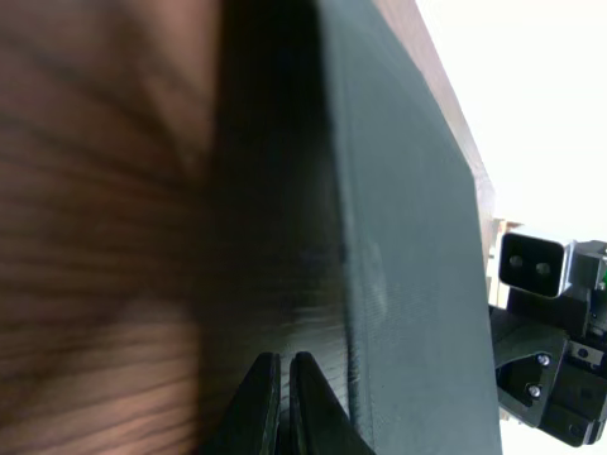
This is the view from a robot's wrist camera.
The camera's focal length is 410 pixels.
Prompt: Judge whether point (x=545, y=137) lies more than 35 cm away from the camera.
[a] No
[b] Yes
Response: b

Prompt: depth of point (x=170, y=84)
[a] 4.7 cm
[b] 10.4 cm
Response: b

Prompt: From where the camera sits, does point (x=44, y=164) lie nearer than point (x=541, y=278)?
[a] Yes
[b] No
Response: a

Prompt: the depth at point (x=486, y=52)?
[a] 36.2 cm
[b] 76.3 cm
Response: a

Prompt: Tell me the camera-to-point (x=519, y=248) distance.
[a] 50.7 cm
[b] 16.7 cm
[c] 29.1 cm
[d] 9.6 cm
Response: c

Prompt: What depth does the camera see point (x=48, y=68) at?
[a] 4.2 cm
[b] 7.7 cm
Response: b

